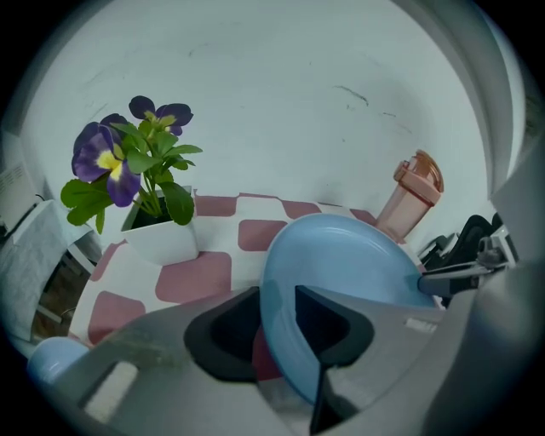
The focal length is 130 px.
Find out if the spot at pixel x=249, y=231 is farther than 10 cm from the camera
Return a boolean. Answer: true
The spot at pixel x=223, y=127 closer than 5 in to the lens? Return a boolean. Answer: false
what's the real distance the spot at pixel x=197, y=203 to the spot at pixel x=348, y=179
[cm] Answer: 33 cm or so.
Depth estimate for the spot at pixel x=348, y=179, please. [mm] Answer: Its depth is about 273 mm.
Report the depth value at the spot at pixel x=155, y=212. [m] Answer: Roughly 0.08 m from the viewpoint.
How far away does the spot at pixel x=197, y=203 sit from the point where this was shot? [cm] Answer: The spot at pixel x=197, y=203 sits about 21 cm away.
